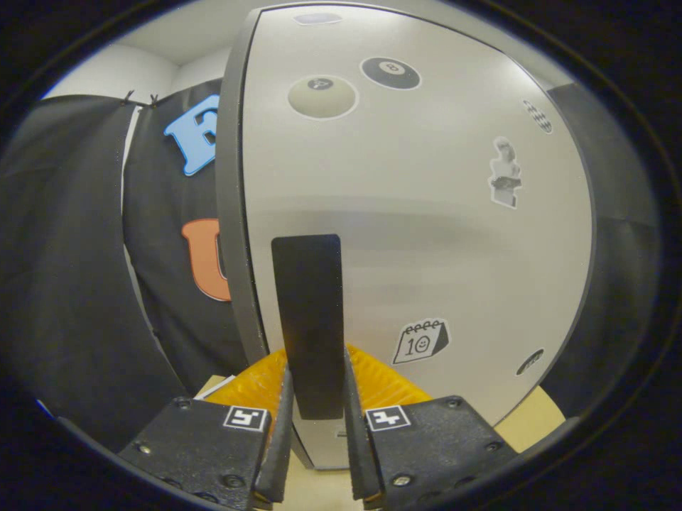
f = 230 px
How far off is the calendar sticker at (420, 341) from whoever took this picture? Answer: 16.3 cm.
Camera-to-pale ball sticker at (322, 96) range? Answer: 12.3 cm.
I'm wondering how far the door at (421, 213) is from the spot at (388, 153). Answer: 4.9 cm.
